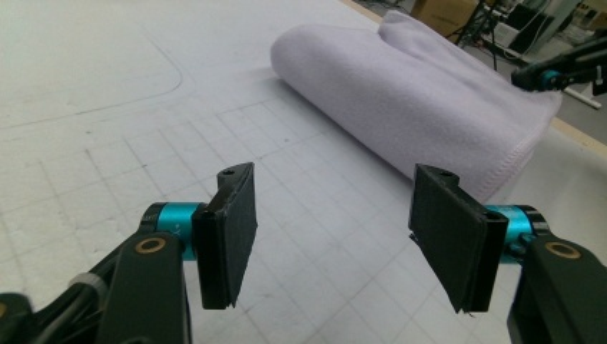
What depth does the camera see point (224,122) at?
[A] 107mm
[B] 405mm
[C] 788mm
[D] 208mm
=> [D] 208mm
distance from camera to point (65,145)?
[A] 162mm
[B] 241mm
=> [A] 162mm
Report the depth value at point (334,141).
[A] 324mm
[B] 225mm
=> [B] 225mm
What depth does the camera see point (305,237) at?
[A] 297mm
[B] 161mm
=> [B] 161mm
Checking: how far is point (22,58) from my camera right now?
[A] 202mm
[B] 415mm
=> [A] 202mm
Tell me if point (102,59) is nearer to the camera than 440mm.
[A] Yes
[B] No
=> [A] Yes
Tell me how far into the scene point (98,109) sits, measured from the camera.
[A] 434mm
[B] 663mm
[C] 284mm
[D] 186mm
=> [D] 186mm
